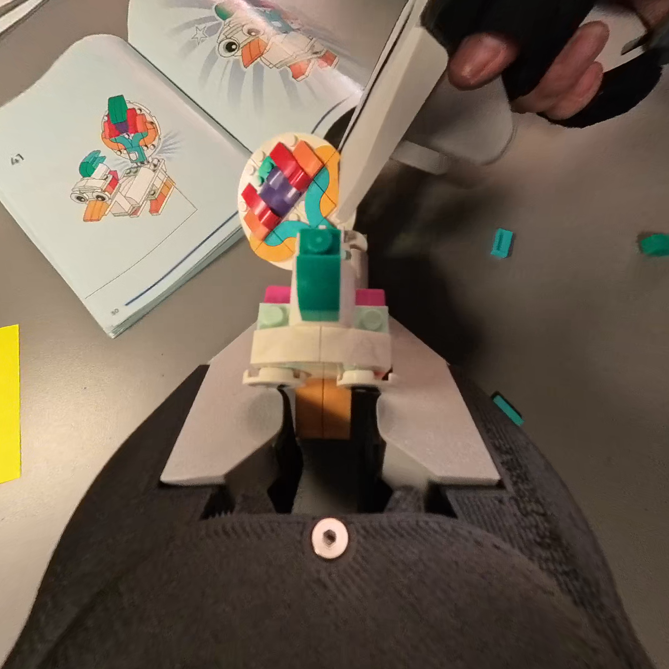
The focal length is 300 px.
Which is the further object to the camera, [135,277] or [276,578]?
[135,277]

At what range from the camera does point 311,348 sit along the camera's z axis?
0.064 metres

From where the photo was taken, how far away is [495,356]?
0.152 metres

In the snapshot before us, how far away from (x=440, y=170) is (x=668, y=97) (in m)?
0.175

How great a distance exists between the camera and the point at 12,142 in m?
0.185

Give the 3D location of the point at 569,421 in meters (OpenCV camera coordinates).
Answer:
(0.112, 0.042, 0.143)

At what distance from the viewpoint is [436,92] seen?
0.371ft

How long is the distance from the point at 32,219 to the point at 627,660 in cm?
27.4

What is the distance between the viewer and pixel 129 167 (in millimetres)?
174

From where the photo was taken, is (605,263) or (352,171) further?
(605,263)

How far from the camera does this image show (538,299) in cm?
16.0

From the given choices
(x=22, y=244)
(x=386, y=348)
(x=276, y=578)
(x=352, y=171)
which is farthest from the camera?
(x=22, y=244)

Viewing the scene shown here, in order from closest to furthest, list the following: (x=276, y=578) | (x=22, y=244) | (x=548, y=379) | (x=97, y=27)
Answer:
(x=276, y=578)
(x=548, y=379)
(x=22, y=244)
(x=97, y=27)

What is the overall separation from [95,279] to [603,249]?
10.99 inches

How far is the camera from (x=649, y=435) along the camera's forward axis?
0.141 meters

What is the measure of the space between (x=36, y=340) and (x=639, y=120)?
1.234 feet

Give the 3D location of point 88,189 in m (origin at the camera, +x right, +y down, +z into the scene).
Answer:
(-0.143, -0.084, 0.173)

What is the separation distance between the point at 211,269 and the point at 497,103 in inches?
5.95

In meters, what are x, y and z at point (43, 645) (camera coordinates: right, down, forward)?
(-0.041, 0.044, 0.042)

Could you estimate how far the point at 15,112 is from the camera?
19.1 cm

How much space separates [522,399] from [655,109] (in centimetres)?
21.5

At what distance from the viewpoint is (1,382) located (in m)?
0.149

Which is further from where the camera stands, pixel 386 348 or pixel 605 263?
pixel 605 263
